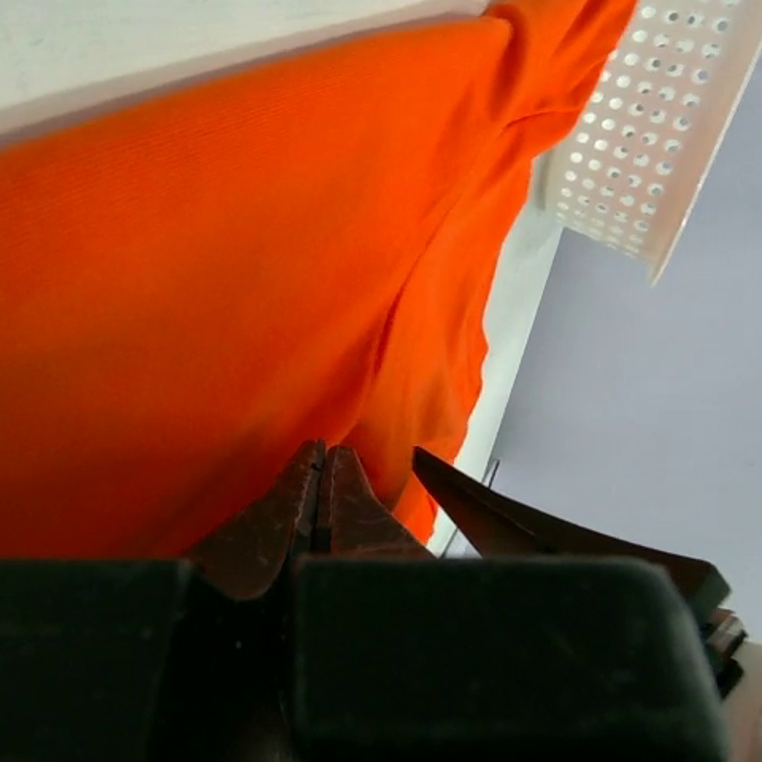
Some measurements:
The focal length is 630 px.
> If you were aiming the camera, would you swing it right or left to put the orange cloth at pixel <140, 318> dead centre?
left
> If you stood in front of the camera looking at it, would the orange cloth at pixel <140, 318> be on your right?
yes
